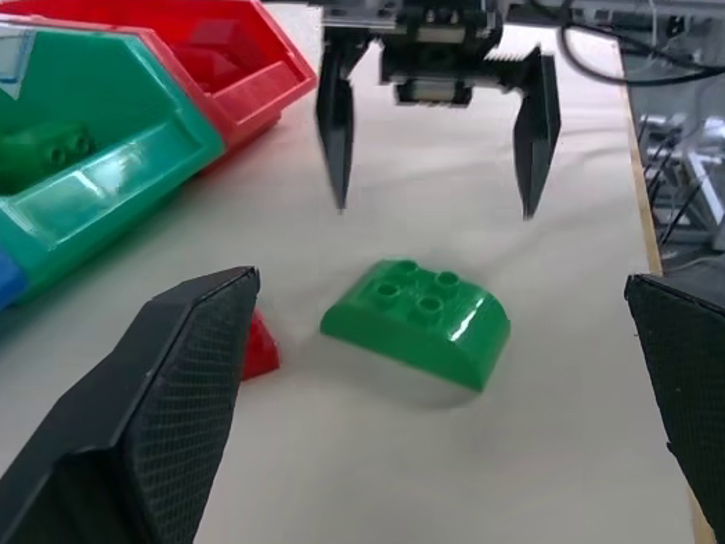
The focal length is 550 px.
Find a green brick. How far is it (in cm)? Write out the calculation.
Position in the image: (417, 323)
Edge pixels: (350, 288), (502, 347)
Size in the image = √((502 − 350)² + (347 − 288)²) = 163 px
Real size ≈ 5.7 cm
Depth = focal length × real size / size in the image = 550 × 5.7 / 163 = 19.2 cm
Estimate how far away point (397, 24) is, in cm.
21.8
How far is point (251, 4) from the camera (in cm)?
33.4
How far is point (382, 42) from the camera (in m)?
0.23
